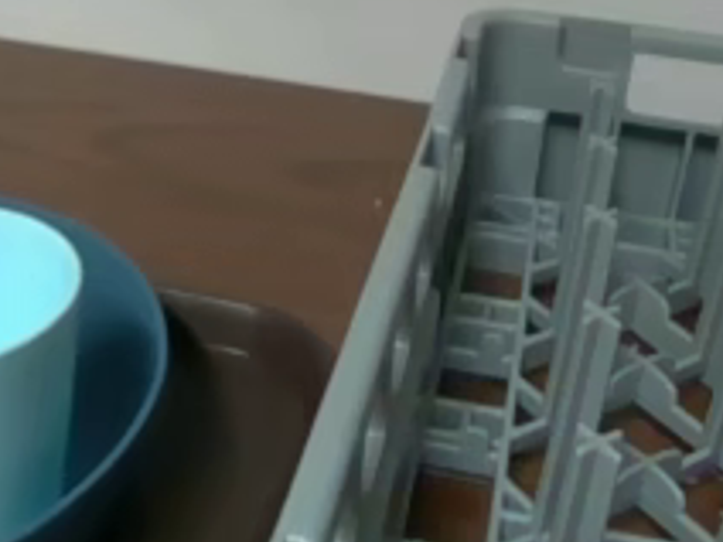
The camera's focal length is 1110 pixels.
> What is the distance between the camera and point column 547, row 121?
Point column 547, row 121 sits 46.8 centimeters from the camera.
> Give me the direct distance from point column 370, row 42 to point column 547, row 121.
The 3D distance between point column 370, row 42 and point column 547, row 121 comes to 16.5 centimeters.
> how far between point column 700, row 434 and point column 721, row 407
Measured in 3D, the distance from point column 700, row 434 to point column 721, row 407 is 1.1 centimeters.
> Compute the depth of point column 700, row 434 in camera coordinates.
The photo places point column 700, row 434 at a depth of 36.6 centimeters.
> Find the real distance, not the image one, between point column 165, row 138 and point column 18, row 103.
In the real scene, point column 165, row 138 and point column 18, row 103 are separated by 8.8 centimeters, point to point.
> Is point column 601, row 49 or point column 370, row 42 the nearer one?
From the camera's viewpoint, the closer of point column 601, row 49 and point column 370, row 42 is point column 601, row 49.
